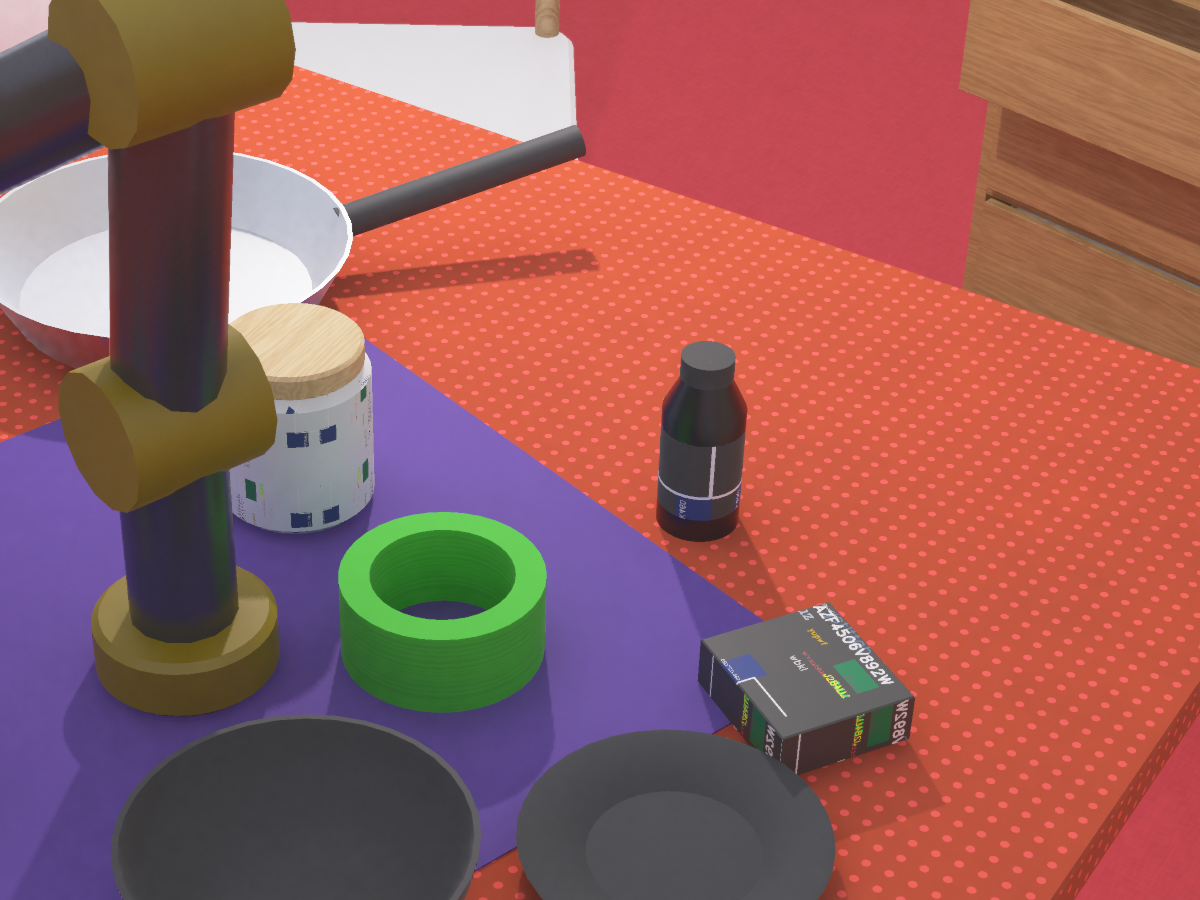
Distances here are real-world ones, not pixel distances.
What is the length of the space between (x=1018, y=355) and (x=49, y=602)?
0.627 metres

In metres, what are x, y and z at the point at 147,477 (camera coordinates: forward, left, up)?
(1.134, 0.212, -0.013)

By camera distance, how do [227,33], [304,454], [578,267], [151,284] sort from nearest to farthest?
[227,33] → [151,284] → [304,454] → [578,267]

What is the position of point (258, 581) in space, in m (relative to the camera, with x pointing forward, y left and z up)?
(1.264, 0.179, -0.069)

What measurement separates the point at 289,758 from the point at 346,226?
0.494m

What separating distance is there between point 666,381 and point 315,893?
1.582 ft

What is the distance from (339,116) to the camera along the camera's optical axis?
1.774 metres

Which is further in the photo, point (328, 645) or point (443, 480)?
point (443, 480)

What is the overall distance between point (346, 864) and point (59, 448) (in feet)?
1.289

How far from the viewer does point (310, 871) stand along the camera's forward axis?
3.725ft

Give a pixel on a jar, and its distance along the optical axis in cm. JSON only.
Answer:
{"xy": [311, 423], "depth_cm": 130.9}

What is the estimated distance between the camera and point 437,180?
1583mm

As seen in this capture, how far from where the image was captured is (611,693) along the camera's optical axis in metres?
1.253

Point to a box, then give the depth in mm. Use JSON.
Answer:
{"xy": [805, 689], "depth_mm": 1216}

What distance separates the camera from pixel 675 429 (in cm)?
132.8

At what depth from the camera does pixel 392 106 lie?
70.49 inches

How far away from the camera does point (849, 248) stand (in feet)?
10.882

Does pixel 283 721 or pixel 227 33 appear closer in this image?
pixel 227 33

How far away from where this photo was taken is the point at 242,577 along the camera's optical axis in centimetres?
126.6
